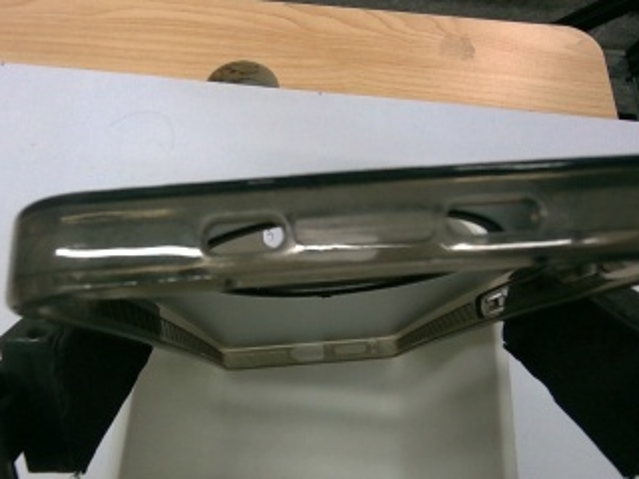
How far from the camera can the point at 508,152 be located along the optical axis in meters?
0.255

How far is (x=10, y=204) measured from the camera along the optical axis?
222 mm

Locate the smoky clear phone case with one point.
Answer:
[348,240]

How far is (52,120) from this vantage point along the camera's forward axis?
0.244 meters

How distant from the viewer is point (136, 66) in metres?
0.290

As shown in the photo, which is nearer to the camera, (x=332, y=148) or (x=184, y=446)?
(x=184, y=446)

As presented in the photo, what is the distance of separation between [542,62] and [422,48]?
0.272ft

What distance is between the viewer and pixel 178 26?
0.305 meters

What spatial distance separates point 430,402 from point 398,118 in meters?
0.157

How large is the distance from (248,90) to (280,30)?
0.260ft

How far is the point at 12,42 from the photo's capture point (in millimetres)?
290

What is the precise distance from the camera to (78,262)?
0.044 m

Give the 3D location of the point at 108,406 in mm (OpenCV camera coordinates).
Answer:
(-40, 32, 80)

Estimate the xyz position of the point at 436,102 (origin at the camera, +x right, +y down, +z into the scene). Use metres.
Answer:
(0.070, -0.083, 0.266)

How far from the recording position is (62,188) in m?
0.228

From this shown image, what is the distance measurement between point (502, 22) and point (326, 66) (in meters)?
0.134

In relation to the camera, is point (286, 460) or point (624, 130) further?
point (624, 130)

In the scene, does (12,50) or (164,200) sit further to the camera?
(12,50)
